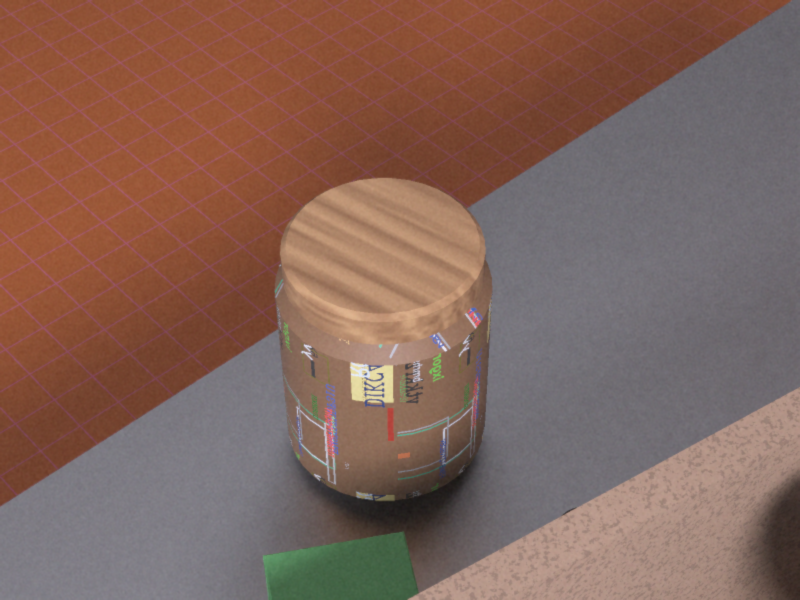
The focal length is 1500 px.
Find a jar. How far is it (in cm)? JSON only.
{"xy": [384, 337], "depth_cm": 49.3}
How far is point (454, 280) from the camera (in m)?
0.50
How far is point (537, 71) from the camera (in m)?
1.76
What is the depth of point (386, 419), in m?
0.52
